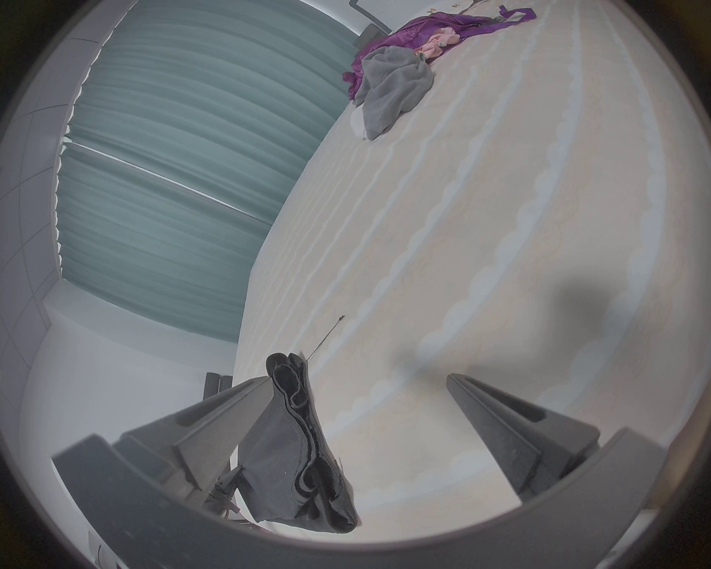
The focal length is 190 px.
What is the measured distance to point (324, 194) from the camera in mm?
454

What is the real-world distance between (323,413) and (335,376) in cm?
4.6

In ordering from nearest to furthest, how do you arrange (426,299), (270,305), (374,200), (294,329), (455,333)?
(455,333) → (426,299) → (374,200) → (294,329) → (270,305)

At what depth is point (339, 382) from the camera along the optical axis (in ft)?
0.612

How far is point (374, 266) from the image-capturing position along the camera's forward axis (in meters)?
0.204

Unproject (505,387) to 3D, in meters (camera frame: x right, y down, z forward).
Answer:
(0.081, 0.055, 0.079)

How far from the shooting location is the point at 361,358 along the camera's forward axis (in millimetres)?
174

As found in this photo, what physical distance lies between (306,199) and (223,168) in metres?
1.115

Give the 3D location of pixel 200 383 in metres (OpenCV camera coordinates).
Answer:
(-1.812, 1.144, 1.710)

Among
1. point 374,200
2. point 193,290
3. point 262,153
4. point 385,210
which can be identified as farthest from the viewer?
point 193,290

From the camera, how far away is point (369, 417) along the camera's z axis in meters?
0.142

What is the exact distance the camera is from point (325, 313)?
0.253 m

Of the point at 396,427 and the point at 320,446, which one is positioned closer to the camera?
the point at 396,427

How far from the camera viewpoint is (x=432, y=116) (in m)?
0.205

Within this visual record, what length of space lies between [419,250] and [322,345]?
0.160 m

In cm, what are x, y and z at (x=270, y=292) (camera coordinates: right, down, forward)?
(-26.1, 2.3, 56.1)

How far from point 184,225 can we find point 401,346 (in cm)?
191.2

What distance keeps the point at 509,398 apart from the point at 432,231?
5.33 inches

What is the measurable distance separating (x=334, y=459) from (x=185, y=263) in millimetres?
2055

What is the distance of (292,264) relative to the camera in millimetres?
459

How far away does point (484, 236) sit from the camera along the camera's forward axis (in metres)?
0.117

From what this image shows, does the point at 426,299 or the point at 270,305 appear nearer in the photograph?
the point at 426,299

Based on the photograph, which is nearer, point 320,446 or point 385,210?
point 320,446
